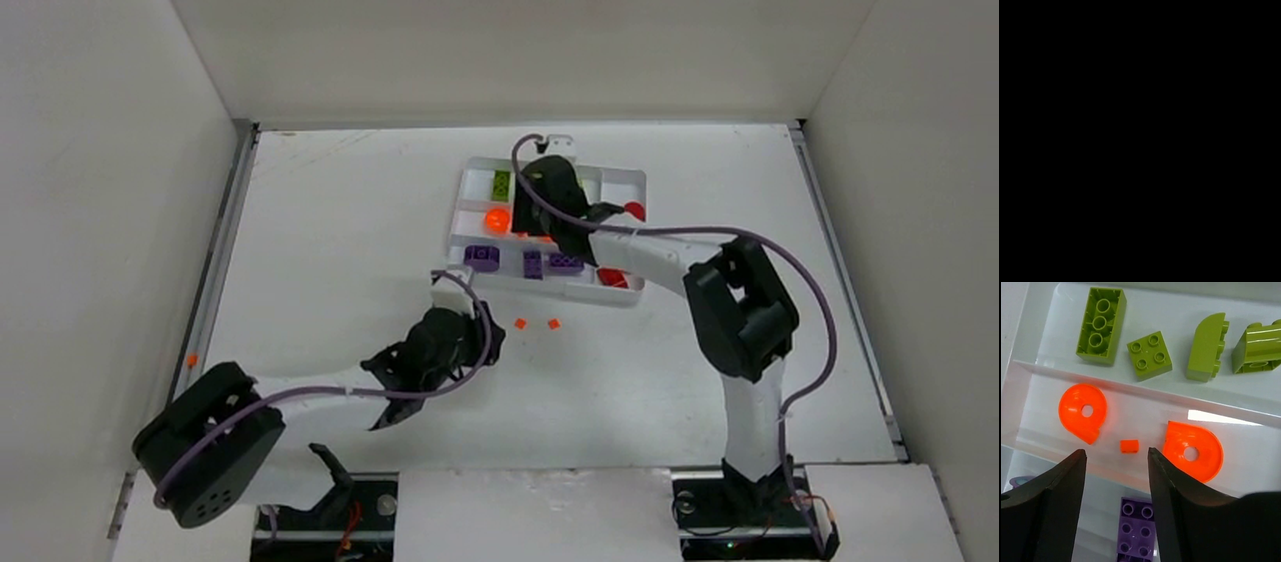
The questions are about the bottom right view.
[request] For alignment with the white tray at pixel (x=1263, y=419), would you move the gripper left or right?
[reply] Right, no doubt.
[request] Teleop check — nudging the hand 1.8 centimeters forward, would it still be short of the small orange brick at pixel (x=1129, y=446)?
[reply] Yes.
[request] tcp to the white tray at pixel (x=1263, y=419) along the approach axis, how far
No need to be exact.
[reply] That'd be 4 centimeters.
